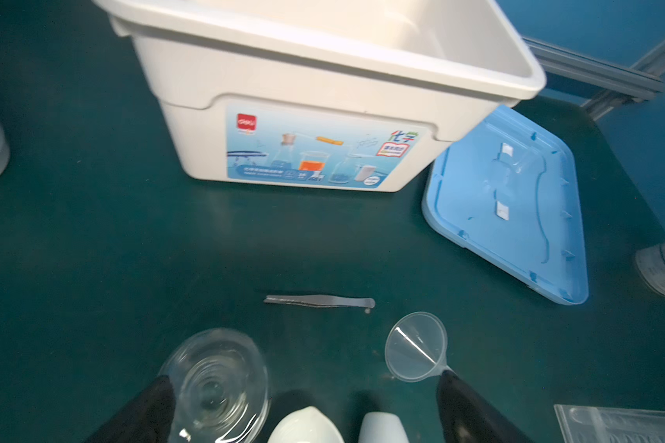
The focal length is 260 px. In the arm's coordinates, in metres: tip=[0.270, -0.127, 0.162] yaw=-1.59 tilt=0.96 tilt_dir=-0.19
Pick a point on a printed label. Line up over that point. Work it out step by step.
Printed label: at (305, 146)
Going straight down, the gripper lands at: (257, 383)
Error right in the image ≈ 0.023 m
Error up in the image ≈ 0.185 m
Image right, in the arm's axes = (cos(yaw), sin(yaw)) = (cos(-1.59), sin(-1.59)) = (-0.019, -1.000)
Image up, in the arm's axes = (-sin(yaw), cos(yaw)) = (1.000, -0.019)
Move = error right · image right + error up · image up = 0.023 · (-0.019, -1.000) + 0.185 · (1.000, -0.019) = (0.185, -0.027) m
Goal = tip + move = (0.270, -0.127) + (0.185, -0.027) = (0.455, -0.154) m
Length of the move = √(0.185² + (-0.027)²) = 0.187 m
Lined up already (within 0.02 m)? 0.187 ≥ 0.02, so no
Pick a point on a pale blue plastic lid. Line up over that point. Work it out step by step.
Pale blue plastic lid: at (501, 203)
Going straight down, the gripper lands at: (257, 383)
Error right in the image ≈ 0.340 m
Error up in the image ≈ 0.218 m
Image right, in the arm's axes = (cos(yaw), sin(yaw)) = (cos(-1.59), sin(-1.59)) = (-0.019, -1.000)
Image up, in the arm's axes = (-sin(yaw), cos(yaw)) = (1.000, -0.019)
Move = error right · image right + error up · image up = 0.340 · (-0.019, -1.000) + 0.218 · (1.000, -0.019) = (0.212, -0.344) m
Goal = tip + move = (0.270, -0.127) + (0.212, -0.344) = (0.482, -0.471) m
Length of the move = √(0.212² + (-0.344)²) = 0.404 m
Lined up already (within 0.02 m)? 0.404 ≥ 0.02, so no
